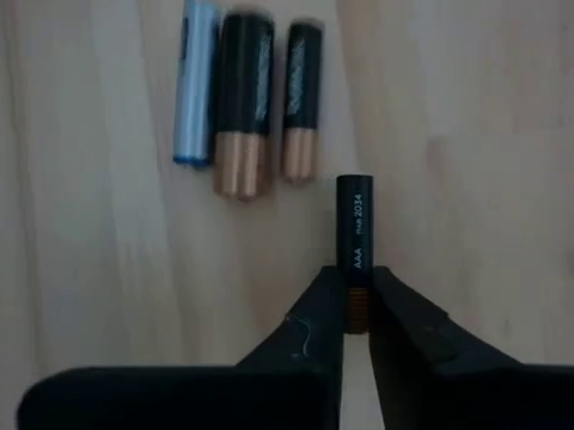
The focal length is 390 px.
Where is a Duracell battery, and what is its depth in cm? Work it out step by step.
Location: (242, 139)
Opposite edges: (217, 103), (270, 104)
Size in pixels = sqrt((270 - 217)^2 + (104 - 103)^2) = 53 px
Physical size: about 1.4 cm
Distance from the camera = focal length * physical size / size in pixels = 390 * 1.4 / 53 = 10.3 cm
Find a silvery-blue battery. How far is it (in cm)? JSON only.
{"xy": [194, 121], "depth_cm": 10.4}
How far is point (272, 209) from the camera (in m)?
0.113
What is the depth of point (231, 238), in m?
0.112
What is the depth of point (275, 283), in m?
0.113
